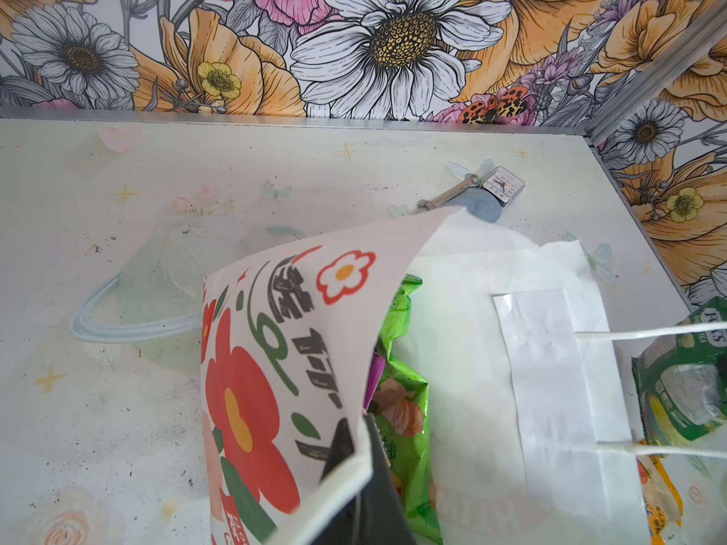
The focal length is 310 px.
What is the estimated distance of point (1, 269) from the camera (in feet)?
1.085

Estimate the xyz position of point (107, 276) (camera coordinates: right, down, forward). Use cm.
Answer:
(-30.3, 0.4, 35.5)

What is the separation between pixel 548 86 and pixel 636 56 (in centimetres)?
17.0

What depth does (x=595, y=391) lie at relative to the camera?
0.719 ft

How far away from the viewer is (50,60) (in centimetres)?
38.7

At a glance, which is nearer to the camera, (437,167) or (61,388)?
(61,388)

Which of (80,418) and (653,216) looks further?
(653,216)

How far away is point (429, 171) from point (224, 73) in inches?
14.22

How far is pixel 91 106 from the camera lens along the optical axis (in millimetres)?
452

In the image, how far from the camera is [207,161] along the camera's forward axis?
0.448m

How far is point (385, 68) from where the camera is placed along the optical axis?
0.503 metres

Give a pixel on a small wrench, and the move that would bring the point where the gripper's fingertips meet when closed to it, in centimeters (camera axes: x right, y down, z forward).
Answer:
(450,193), offset (15.5, -17.9, 44.5)

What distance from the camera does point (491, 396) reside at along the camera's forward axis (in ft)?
0.761

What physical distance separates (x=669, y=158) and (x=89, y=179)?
1038 mm

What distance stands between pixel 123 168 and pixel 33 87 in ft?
0.566

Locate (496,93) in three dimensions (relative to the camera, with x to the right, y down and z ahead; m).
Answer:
(0.263, -0.334, 0.605)

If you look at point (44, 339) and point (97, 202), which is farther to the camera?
point (97, 202)

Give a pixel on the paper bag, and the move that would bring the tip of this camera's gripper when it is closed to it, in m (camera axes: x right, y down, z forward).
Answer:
(545, 377), offset (0.132, 0.022, 0.127)

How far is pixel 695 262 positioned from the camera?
2.066 feet
